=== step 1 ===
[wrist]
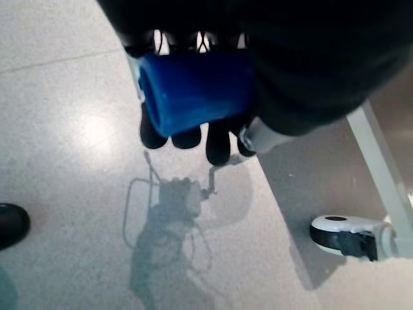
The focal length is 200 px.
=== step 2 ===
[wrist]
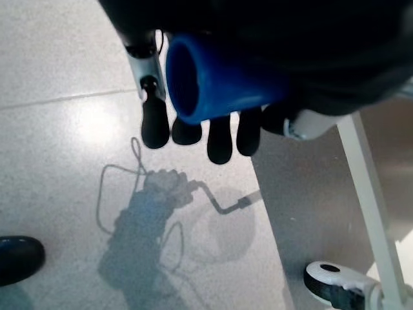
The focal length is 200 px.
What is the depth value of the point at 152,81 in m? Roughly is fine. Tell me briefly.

About 0.11m.

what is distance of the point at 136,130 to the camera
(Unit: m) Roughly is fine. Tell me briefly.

It's roughly 0.40m from the lens.

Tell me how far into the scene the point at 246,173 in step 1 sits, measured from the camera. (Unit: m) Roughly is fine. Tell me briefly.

Looks like 0.46m.

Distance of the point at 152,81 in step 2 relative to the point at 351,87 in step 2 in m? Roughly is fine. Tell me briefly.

Straight line: 0.09m.

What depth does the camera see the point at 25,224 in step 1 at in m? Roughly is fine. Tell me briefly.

Roughly 0.30m.

